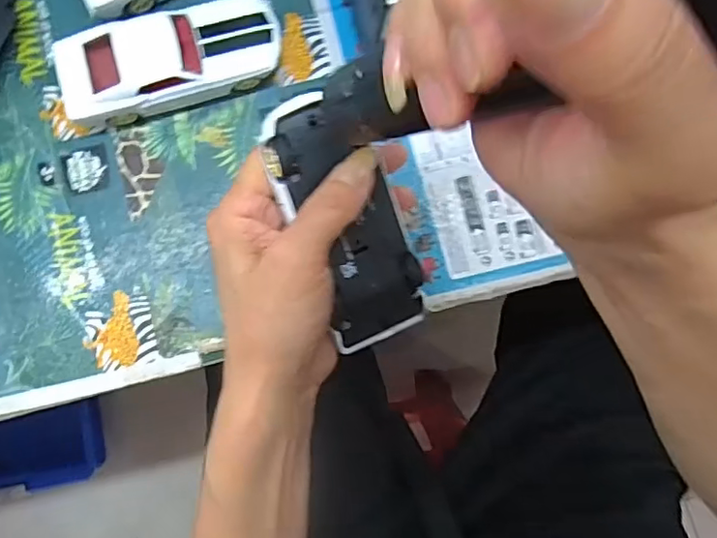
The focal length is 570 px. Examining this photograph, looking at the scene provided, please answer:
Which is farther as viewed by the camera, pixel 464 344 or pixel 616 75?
pixel 464 344

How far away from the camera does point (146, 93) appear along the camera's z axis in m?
0.31

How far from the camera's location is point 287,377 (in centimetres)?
26.0

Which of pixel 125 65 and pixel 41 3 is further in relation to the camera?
pixel 41 3

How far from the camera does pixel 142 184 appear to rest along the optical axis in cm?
32.9

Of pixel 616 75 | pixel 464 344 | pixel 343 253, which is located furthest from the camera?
pixel 464 344

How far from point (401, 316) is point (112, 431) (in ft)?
2.87

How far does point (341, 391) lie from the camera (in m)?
0.57

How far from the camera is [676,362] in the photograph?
23.4 cm

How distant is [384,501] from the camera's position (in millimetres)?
508

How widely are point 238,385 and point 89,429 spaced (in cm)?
81.1

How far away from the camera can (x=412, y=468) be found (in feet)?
1.73

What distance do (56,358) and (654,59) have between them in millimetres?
324

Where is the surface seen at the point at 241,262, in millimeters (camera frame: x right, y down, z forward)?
(-55, -3, 257)

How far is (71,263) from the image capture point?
31.9cm

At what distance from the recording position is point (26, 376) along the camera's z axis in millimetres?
311

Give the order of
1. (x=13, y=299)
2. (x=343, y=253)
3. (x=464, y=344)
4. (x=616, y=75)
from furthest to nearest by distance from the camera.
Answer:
1. (x=464, y=344)
2. (x=13, y=299)
3. (x=343, y=253)
4. (x=616, y=75)

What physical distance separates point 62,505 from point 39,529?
2.29 inches

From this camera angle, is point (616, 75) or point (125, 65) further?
point (125, 65)

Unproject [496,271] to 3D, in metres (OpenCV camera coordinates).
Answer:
(0.076, 0.001, 0.347)

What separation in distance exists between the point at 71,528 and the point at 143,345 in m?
0.85

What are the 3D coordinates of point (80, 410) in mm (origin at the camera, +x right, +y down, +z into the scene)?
(-476, 242, 914)

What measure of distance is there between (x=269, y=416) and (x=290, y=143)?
0.13 meters
